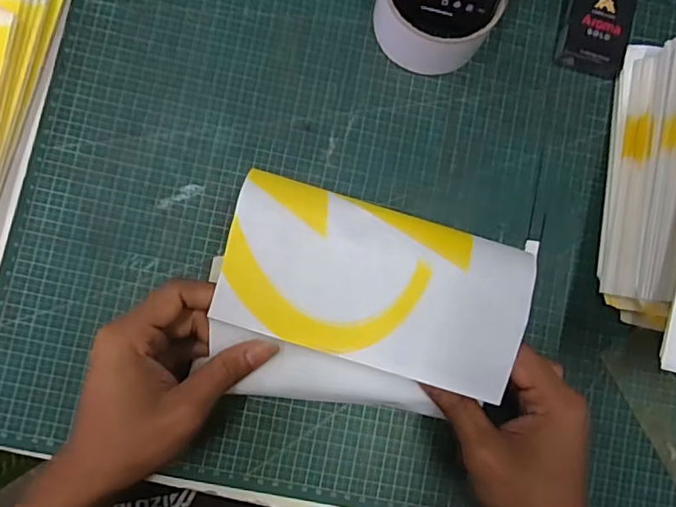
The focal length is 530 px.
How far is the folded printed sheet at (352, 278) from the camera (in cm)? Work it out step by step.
Endpoints: (212, 263), (518, 351)
Physical size ≈ 18.8 cm
Apparent size = √((518 - 212)² + (351 - 263)²) = 318 px
Depth = focal length × physical size / apparent size = 530 × 18.8 / 318 = 31.3 cm
